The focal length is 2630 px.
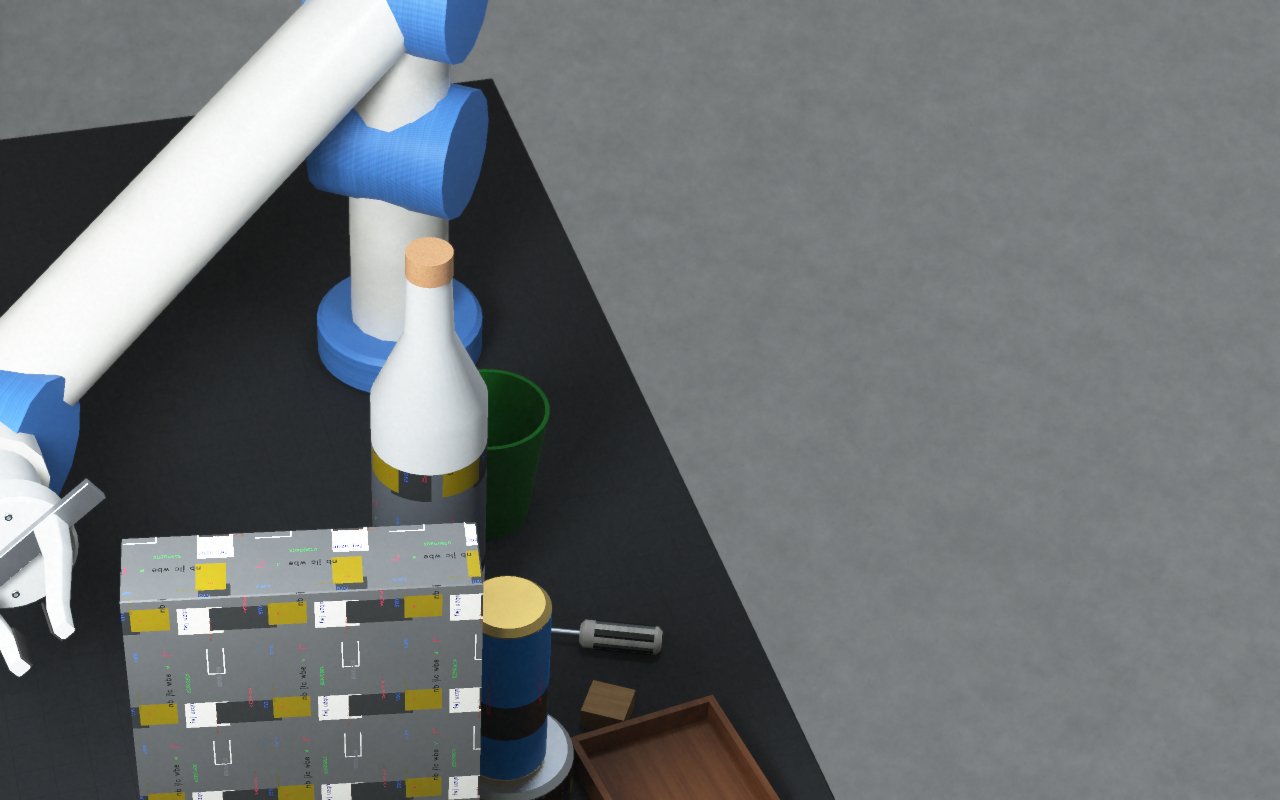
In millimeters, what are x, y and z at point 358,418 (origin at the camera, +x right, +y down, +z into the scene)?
(-210, 14, 1958)

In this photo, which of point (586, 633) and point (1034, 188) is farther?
point (1034, 188)

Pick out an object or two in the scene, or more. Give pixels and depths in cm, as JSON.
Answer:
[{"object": "can", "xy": [514, 677], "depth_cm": 158.1}, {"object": "bottle", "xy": [429, 409], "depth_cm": 166.1}]

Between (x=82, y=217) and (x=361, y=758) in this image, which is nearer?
(x=361, y=758)

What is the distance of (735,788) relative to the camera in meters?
1.693

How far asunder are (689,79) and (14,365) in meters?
2.212

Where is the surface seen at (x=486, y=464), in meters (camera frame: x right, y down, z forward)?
(-0.101, 0.042, 1.728)

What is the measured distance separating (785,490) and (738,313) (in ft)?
1.115

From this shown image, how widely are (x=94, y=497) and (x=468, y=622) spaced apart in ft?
0.882

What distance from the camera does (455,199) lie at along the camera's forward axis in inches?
74.51

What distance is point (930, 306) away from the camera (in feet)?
11.155

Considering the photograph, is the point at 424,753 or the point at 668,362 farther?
the point at 668,362

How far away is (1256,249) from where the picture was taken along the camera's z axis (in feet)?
11.594

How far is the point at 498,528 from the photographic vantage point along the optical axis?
185.9cm

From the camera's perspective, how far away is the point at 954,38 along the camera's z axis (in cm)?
390.4

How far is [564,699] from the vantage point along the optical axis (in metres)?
1.749

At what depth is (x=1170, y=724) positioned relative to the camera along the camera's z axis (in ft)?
9.354

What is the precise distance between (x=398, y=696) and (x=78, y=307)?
15.00 inches
